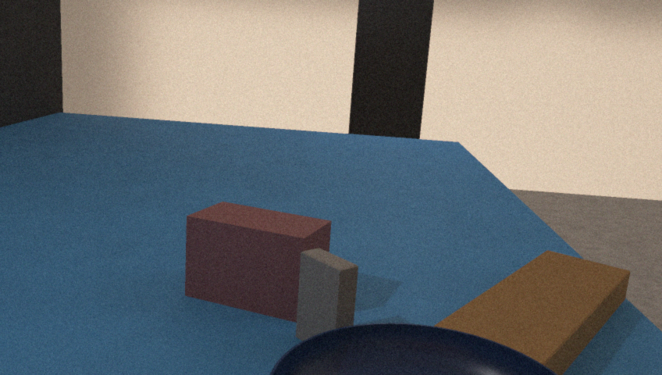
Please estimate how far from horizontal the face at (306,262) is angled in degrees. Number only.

90

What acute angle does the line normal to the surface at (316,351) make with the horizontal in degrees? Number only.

16

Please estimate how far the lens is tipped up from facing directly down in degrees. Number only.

77

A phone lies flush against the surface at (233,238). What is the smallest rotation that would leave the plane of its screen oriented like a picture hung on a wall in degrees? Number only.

0

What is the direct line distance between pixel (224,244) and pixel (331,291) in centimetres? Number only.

9

